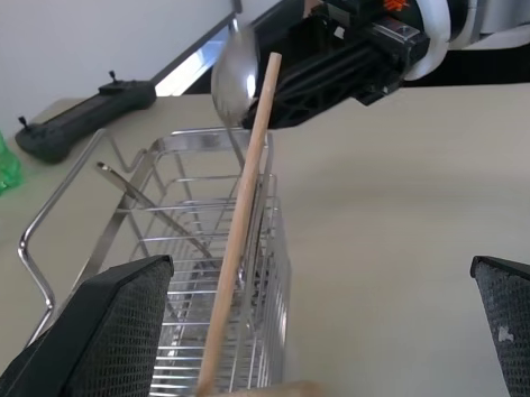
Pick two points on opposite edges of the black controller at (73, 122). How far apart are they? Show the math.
True size ≈ 21.7 cm
Edges: (21, 148), (153, 83)
Apparent size = √((153 - 21)² + (148 - 83)²) = 147 px
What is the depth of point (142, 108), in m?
0.699
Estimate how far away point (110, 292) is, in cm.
7.3
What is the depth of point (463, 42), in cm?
23.7
